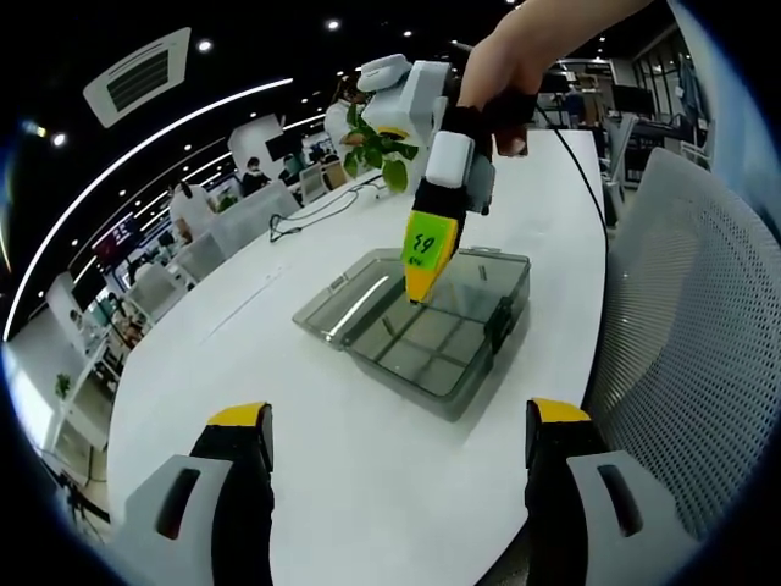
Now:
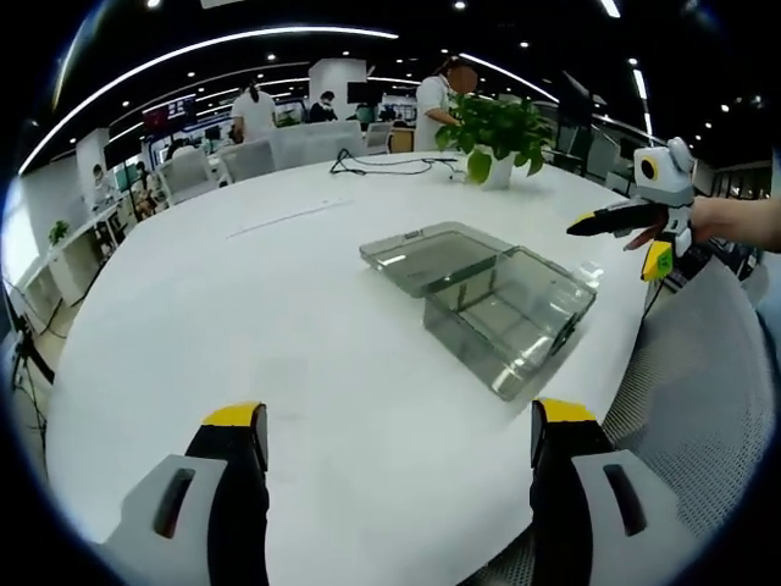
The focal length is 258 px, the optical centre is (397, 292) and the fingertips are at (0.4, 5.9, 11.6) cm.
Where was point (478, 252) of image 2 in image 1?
[397, 272]
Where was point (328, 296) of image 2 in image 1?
[281, 373]
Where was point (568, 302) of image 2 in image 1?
[500, 284]
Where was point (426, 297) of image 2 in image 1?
[344, 349]
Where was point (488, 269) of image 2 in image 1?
[405, 289]
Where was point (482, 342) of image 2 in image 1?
[411, 372]
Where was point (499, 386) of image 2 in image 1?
[444, 408]
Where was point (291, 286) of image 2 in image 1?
[252, 374]
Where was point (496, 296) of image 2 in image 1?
[430, 308]
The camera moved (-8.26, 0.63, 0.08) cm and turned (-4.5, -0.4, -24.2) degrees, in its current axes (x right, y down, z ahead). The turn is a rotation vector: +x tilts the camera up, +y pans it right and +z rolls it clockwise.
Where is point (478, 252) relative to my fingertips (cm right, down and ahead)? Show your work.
Match in image 1: (397, 272)
Lens distortion: small
With the camera's turn undone = (397, 272) rotated by (4.5, 0.4, 24.2) degrees = (411, 254)
Disparity in x = 411 - 478 = -67 px
Pixels from centre = 411 - 397 = 14 px
Depth = (focal length * move right - pixels from centre * move ahead) / disparity = (258 * (-8.26) - 14 * 0.08) / (-67) = (-2131.08 - 1.12) / (-67) = -2132.2 / (-67) = 31.8 cm
Right of the camera: about 10.5 cm
Down from the camera: about -5.1 cm
From the fingertips = (right, down, depth) - fingertips = (10.5, -5.1, 31.8) - (0.4, 5.9, 11.6) = (10.1, -11.0, 20.2) cm
Is that point where the fingertips would close? no
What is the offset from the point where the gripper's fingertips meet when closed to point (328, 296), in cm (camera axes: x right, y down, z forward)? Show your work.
Match in image 1: (281, 373)
Lens distortion: too large to triangulate
Depth by eye: about 28.1 cm
Right of the camera = (x - centre x) * depth / focal length = (328 - 397) * 28.1 / 258 = -7.5 cm
Down from the camera = (y - centre y) * depth / focal length = (296 - 292) * 28.1 / 258 = 0.4 cm
From the fingertips = (right, down, depth) - fingertips = (-7.5, 0.4, 28.1) - (0.4, 5.9, 11.6) = (-7.9, -5.5, 16.5) cm
Is that point where the fingertips would close? no
